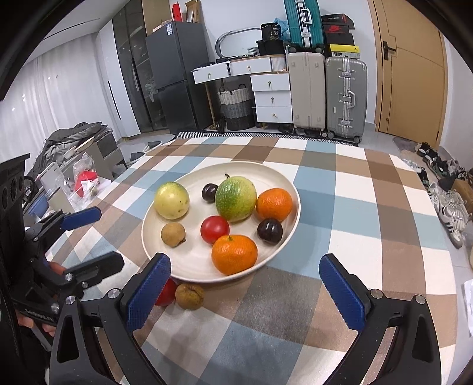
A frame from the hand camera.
The orange at pixel (233, 253) is approximately 0.041m in width.
Checking the orange at pixel (233, 253) against the plate at pixel (191, 261), the one with less depth is the orange.
The fridge at pixel (179, 95) lies at roughly 1.678m from the camera.
